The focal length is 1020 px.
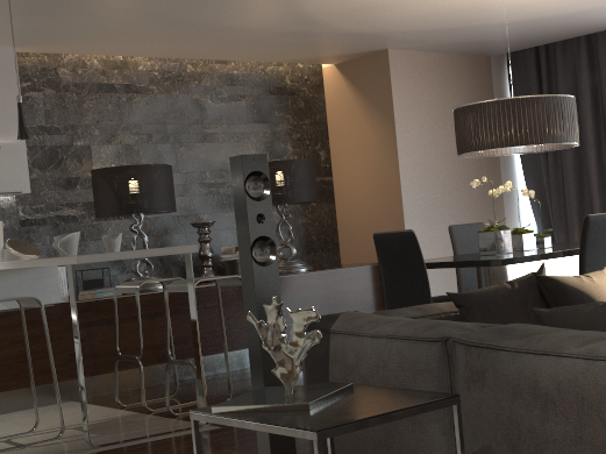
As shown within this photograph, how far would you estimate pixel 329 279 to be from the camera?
337 inches

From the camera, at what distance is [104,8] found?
21.6 ft

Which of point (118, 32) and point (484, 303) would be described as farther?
point (118, 32)

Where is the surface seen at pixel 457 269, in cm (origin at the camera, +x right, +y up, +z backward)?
(112, -31, -736)

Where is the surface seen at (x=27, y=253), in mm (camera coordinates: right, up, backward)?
(-1844, -180, -7291)

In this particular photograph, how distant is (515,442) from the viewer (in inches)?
100

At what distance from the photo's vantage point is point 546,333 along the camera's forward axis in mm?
2637

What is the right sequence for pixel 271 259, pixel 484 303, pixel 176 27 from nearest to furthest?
pixel 271 259 < pixel 484 303 < pixel 176 27

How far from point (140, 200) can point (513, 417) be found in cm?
554

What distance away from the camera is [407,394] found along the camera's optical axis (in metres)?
2.69

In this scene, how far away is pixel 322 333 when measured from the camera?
367 cm

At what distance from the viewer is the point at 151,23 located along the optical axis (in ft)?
23.4

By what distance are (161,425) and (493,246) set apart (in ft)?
7.36

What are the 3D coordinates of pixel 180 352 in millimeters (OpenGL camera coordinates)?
(-890, -927, -7782)

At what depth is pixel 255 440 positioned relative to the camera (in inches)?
204

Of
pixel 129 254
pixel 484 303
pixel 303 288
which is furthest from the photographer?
pixel 303 288

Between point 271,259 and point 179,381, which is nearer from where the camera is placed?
point 271,259

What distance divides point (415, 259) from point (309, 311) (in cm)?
312

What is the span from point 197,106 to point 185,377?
2328 millimetres

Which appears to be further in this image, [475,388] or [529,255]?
[529,255]

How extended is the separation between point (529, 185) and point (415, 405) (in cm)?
744

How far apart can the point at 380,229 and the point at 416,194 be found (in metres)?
0.46

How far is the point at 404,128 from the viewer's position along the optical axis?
8.78 meters
